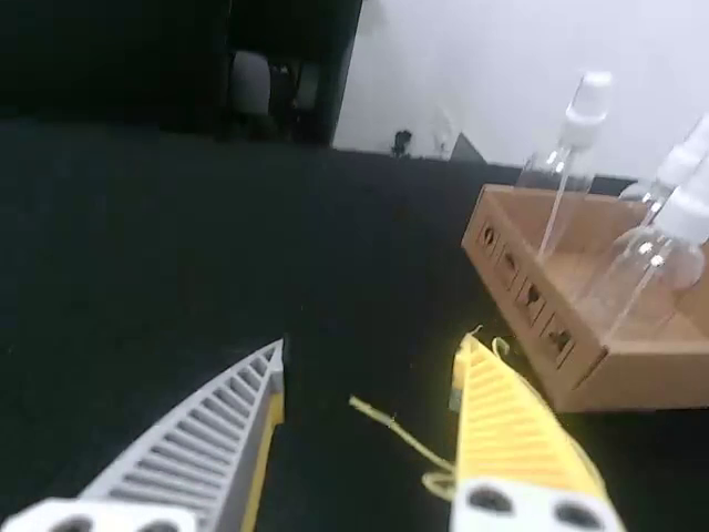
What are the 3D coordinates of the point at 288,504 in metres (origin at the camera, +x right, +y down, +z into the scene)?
(-0.022, 0.099, 0.205)

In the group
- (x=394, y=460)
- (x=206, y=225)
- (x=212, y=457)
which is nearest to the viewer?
(x=212, y=457)

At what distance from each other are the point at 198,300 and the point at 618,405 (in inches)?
9.24

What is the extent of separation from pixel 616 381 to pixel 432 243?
0.512 ft

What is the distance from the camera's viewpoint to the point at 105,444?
0.695 ft

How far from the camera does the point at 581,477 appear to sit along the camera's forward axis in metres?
0.08

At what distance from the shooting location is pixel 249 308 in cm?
28.7

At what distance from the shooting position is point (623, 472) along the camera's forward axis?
246 mm

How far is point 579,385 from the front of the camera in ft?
0.83

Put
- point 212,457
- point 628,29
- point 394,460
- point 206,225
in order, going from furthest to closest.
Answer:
1. point 628,29
2. point 206,225
3. point 394,460
4. point 212,457

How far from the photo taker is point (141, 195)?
354 millimetres

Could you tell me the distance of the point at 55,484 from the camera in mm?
196

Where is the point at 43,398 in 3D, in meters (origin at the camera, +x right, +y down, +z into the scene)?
(-0.132, 0.061, 0.223)

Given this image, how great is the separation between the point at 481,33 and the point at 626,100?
0.56 metres

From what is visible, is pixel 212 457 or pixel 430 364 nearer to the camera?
pixel 212 457

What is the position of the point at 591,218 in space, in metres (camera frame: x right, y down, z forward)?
(0.182, -0.030, 0.372)

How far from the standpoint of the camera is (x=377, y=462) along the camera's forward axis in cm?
22.7

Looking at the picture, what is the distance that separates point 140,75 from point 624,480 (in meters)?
0.61

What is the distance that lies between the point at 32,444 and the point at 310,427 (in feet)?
0.38

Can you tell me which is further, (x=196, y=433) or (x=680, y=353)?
(x=680, y=353)

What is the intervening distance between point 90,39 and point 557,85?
38.92 inches

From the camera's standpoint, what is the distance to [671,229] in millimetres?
261
